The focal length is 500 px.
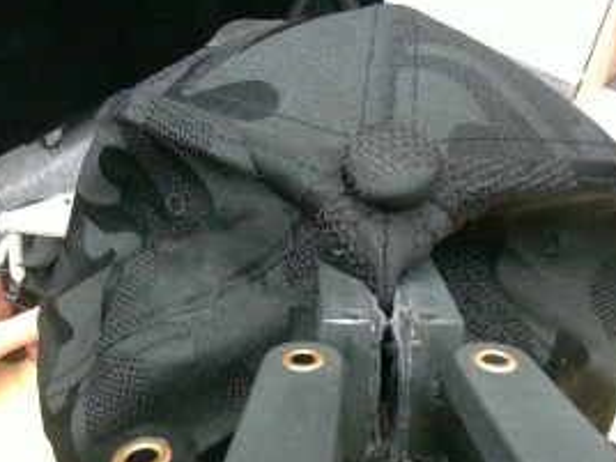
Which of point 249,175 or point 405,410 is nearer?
point 405,410

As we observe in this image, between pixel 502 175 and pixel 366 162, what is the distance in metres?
0.03

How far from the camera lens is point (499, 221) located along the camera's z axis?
10.9cm

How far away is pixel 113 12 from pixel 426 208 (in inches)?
62.07

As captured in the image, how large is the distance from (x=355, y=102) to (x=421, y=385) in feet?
0.21

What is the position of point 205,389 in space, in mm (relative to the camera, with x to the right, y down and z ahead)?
(-20, 31, 99)

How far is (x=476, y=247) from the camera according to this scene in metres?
0.11

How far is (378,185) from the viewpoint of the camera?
0.09 m

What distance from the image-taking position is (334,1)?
1423 mm

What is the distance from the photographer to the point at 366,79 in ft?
0.40

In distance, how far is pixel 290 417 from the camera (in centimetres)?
6.1

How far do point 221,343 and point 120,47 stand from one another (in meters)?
1.62

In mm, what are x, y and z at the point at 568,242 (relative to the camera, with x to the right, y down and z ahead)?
(62, 3, 116)

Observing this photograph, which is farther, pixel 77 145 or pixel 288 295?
pixel 77 145

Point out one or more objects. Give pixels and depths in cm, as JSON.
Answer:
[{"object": "crown button", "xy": [391, 166], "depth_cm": 9.5}]

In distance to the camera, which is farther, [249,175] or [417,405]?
[249,175]

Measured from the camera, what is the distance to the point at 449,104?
11.7 cm

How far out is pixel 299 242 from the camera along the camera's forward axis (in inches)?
4.12
